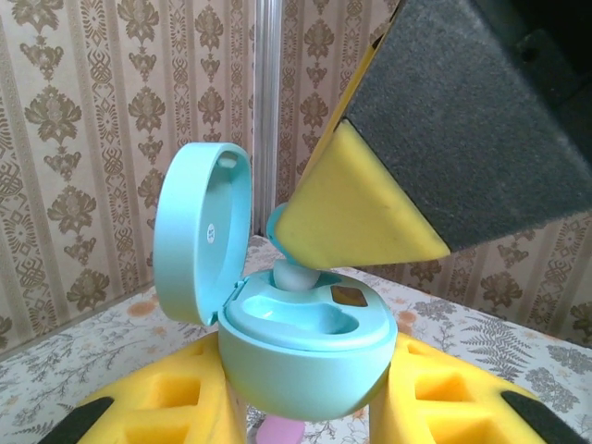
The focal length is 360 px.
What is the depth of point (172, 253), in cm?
6.1
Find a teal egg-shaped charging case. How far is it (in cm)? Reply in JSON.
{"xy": [307, 353], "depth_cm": 6.3}
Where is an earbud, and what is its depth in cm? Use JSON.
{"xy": [290, 277], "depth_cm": 9.5}
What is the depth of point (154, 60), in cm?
57.6
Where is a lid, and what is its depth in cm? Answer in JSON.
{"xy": [186, 247], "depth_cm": 6.1}
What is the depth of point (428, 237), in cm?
7.3
